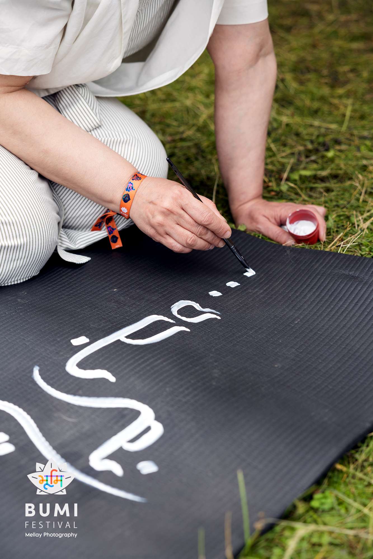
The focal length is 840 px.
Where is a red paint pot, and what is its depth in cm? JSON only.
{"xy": [308, 218], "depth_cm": 106.8}
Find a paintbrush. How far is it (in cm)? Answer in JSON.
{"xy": [197, 197], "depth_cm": 92.7}
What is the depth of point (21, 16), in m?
0.861
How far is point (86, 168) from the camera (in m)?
0.929
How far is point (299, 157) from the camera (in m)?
1.318
